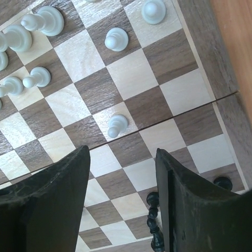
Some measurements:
**What's the cream pawn at pixel (117, 125)'s width, in millimeters? Leave out the unit.**
16

**At what distance from the camera does the cream pawn at pixel (117, 125) appear, in millimeters? Leave out the unit.**
188

**Estimate depth: the board at pixel (204, 47). In millimeters, please. Leave out the unit.**
154

